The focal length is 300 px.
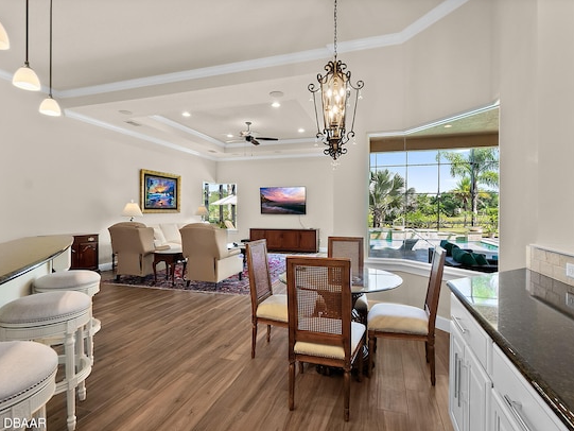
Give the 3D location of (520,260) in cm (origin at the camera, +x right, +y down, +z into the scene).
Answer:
(177, 34, 216)

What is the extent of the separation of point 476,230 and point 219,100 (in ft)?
12.9

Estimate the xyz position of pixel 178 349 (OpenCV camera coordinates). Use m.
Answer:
(-0.99, 1.24, 2.79)

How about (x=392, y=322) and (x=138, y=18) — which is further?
(x=138, y=18)

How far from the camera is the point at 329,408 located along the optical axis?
1.90m

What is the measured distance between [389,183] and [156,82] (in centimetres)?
365

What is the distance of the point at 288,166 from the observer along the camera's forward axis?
9274 mm

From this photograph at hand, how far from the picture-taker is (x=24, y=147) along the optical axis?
16.2 ft

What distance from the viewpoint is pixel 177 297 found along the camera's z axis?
14.5 ft

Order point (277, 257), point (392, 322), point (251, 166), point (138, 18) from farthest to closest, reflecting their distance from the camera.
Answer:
point (251, 166) > point (277, 257) > point (138, 18) > point (392, 322)

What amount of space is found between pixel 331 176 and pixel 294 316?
7.15m

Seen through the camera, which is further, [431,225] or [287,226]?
[287,226]

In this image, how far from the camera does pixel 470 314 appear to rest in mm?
1281

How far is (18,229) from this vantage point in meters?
4.84

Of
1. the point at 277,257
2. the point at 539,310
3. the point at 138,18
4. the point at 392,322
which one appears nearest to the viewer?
the point at 539,310

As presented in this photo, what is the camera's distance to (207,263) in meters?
4.74

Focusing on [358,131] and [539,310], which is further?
[358,131]

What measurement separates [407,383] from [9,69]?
635 centimetres

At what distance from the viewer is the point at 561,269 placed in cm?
159

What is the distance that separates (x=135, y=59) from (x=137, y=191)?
148 inches

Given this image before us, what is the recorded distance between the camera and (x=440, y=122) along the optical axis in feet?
9.97

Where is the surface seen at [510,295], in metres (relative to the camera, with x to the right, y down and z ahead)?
(1.08, 0.39, 1.38)

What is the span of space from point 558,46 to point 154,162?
7.65 metres
